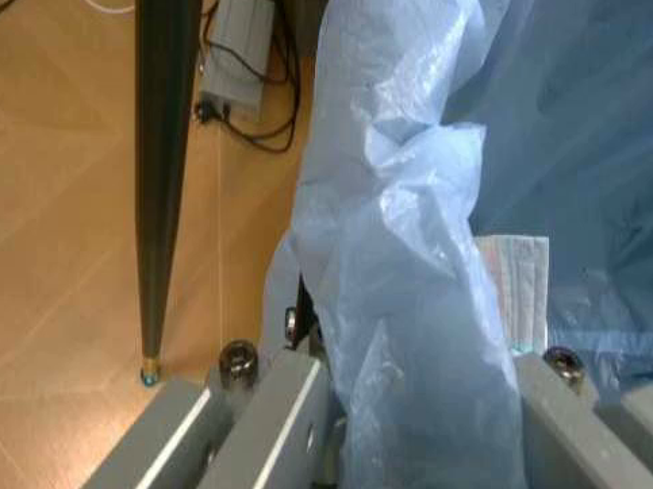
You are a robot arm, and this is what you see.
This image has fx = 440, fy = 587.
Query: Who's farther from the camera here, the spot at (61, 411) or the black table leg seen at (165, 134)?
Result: the spot at (61, 411)
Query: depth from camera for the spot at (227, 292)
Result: 864 millimetres
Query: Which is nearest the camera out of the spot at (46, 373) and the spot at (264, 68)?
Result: the spot at (46, 373)
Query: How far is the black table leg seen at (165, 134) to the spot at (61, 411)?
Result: 534 millimetres
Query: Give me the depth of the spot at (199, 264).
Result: 868 millimetres
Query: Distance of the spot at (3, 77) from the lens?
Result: 885 millimetres
